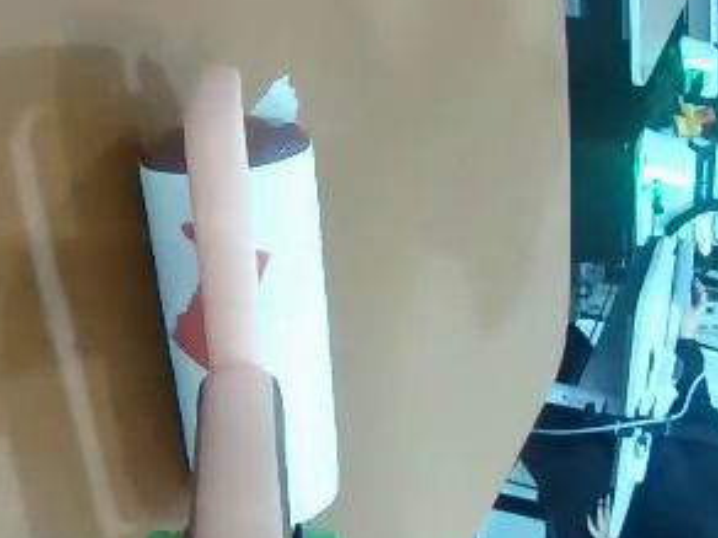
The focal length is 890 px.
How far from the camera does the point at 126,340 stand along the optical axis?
0.215m

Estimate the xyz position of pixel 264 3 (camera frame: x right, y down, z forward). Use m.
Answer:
(-0.027, -0.080, 0.258)

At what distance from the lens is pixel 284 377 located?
0.636ft

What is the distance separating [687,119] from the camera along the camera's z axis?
1824 mm

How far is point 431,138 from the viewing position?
1.277 ft

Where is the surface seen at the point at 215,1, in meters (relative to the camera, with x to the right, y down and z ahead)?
(-0.038, -0.074, 0.235)

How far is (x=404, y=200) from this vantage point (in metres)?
0.368

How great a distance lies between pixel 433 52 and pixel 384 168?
7.1cm

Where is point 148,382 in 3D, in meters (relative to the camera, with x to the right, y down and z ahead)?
(-0.054, 0.029, 0.224)

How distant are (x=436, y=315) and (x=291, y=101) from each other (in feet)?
0.576

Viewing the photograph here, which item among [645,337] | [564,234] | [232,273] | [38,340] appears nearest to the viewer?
[232,273]

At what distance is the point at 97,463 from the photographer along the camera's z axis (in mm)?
209

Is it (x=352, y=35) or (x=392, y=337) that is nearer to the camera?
(x=352, y=35)

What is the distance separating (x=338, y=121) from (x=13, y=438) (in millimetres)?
167

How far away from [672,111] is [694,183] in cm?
30.1

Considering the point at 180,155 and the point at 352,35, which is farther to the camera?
the point at 352,35

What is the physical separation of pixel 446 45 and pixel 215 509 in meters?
0.301

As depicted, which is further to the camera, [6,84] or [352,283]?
[352,283]

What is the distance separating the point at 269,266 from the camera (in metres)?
0.184

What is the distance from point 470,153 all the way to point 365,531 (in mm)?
190

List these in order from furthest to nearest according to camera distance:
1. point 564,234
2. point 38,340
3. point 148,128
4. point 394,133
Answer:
1. point 564,234
2. point 394,133
3. point 148,128
4. point 38,340

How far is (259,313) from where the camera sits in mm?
172

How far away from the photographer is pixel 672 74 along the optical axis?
6.468 feet
